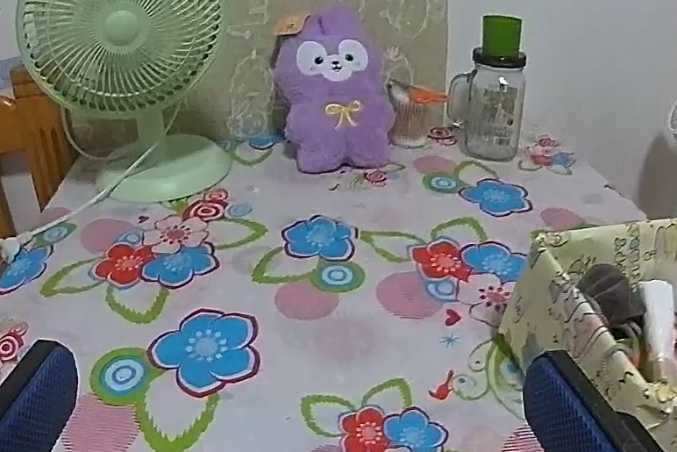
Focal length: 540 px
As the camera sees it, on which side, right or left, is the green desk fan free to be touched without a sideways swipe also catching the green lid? Left.
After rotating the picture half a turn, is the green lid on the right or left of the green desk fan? Left.
